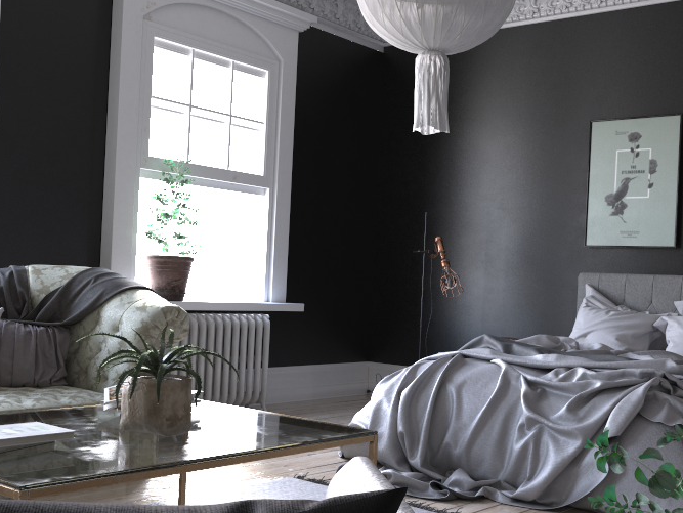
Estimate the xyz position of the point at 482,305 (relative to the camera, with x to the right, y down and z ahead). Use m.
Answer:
(1.31, 0.45, 8.35)

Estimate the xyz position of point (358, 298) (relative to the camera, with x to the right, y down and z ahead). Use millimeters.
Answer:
(176, 420, 9051)

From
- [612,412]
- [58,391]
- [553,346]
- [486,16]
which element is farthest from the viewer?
[553,346]

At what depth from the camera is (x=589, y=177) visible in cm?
768

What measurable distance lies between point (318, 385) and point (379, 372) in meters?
0.77

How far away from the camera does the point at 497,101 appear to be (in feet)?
27.5

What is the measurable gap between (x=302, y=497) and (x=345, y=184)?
4.67m

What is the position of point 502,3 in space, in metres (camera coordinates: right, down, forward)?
(0.74, -1.16, 4.20)

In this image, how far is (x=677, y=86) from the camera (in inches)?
287

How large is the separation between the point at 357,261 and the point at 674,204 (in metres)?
3.14

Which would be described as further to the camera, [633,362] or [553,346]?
[553,346]

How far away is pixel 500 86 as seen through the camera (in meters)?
8.36

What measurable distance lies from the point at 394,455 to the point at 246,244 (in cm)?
349

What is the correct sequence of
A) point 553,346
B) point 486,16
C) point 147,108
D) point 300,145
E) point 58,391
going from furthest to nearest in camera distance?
point 300,145, point 147,108, point 553,346, point 58,391, point 486,16

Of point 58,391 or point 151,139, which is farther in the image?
point 151,139

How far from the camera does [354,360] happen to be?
29.6 feet

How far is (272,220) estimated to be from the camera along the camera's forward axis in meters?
7.96

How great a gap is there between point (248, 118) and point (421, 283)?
2368 mm

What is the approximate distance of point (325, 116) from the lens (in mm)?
8617

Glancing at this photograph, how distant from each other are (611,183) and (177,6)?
3791 millimetres

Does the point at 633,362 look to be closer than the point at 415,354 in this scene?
Yes

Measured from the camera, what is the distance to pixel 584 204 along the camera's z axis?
7751 mm

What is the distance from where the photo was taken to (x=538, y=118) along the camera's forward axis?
8.09 metres
